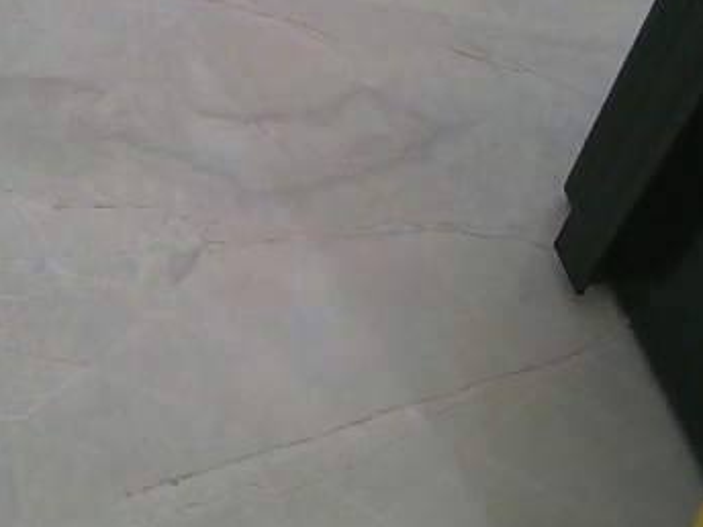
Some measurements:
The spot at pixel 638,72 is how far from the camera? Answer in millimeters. 157 mm
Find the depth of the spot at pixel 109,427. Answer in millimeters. 155 mm
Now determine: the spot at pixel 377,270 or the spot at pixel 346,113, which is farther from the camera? the spot at pixel 346,113
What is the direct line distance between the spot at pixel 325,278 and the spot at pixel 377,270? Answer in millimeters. 12 mm
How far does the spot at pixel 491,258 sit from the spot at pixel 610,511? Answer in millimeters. 60 mm
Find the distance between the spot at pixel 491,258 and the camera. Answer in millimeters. 189 mm
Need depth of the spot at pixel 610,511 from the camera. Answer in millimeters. 158 mm
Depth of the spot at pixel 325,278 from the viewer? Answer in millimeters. 181 mm
